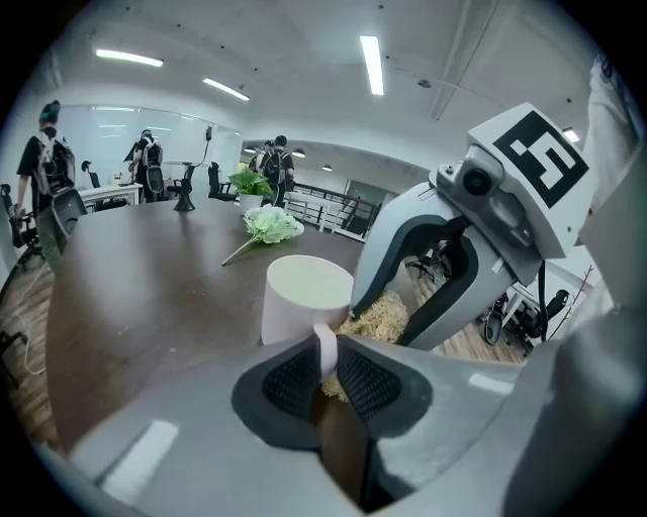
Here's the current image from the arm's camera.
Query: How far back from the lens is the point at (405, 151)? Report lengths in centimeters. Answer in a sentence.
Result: The estimated depth of the point at (405, 151) from the camera is 245.5 centimeters.
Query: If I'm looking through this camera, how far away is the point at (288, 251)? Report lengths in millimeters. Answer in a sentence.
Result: The point at (288, 251) lies at roughly 385 millimeters from the camera.
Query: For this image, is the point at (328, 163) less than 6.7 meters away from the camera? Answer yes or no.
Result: yes
